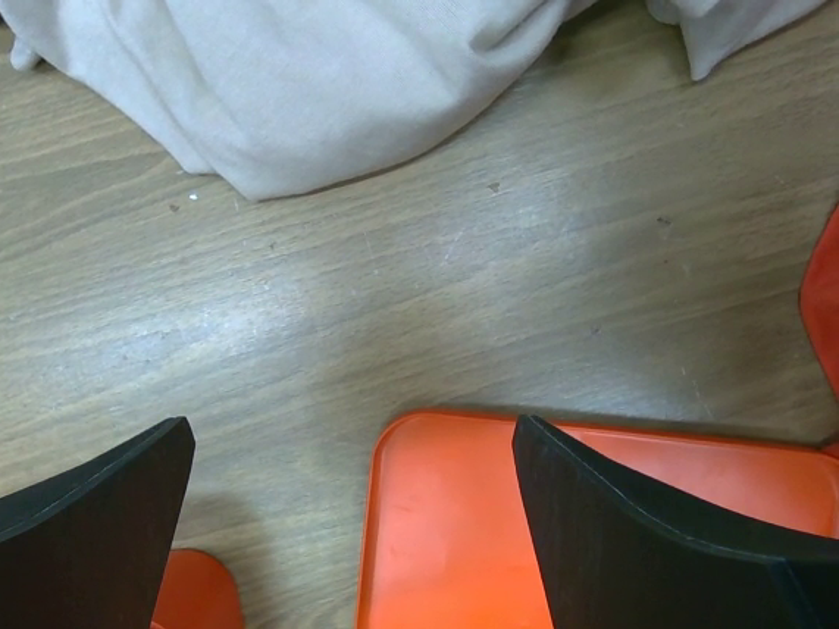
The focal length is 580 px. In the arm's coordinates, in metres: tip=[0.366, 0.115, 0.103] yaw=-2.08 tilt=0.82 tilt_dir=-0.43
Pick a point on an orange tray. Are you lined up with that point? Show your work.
Orange tray: pixel (451, 613)
Going straight down, the gripper lands at: (377, 392)
Error right in the image ≈ 0.030 m
Error up in the image ≈ -0.094 m
Image right, in the arm's axes = (cos(yaw), sin(yaw)) = (cos(-2.08), sin(-2.08)) = (-0.487, -0.873)
Image up, in the arm's axes = (-sin(yaw), cos(yaw)) = (0.873, -0.487)
Move = error right × image right + error up × image up = 0.030 × (-0.487, -0.873) + (-0.094) × (0.873, -0.487) = (-0.097, 0.020) m
Goal = tip + move = (0.366, 0.115) + (-0.097, 0.020) = (0.269, 0.135) m
Distance to move = √((-0.097)² + 0.020²) = 0.099 m
Lined up (within 0.02 m)? 0.099 ≥ 0.02, so no
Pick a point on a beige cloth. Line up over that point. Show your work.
Beige cloth: pixel (282, 96)
Going straight down, the gripper lands at: (377, 392)
Error right in the image ≈ -0.028 m
Error up in the image ≈ 0.105 m
Image right, in the arm's axes = (cos(yaw), sin(yaw)) = (cos(-2.08), sin(-2.08)) = (-0.487, -0.873)
Image up, in the arm's axes = (-sin(yaw), cos(yaw)) = (0.873, -0.487)
Move = error right × image right + error up × image up = -0.028 × (-0.487, -0.873) + 0.105 × (0.873, -0.487) = (0.105, -0.027) m
Goal = tip + move = (0.366, 0.115) + (0.105, -0.027) = (0.471, 0.088) m
Distance to move = √(0.105² + (-0.027)²) = 0.108 m
Lined up already (within 0.02 m)? 0.108 ≥ 0.02, so no
